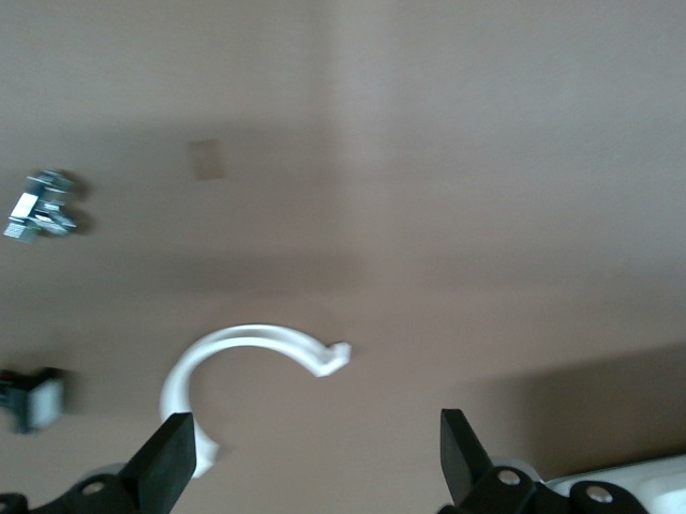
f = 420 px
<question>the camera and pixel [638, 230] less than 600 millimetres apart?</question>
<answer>Yes.</answer>
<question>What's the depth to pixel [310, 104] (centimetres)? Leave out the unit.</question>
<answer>30.4</answer>
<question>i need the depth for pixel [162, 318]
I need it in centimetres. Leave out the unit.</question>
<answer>36.1</answer>
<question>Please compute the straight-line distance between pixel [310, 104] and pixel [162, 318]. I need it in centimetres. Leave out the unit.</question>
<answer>22.0</answer>
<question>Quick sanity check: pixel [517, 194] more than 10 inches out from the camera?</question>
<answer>Yes.</answer>
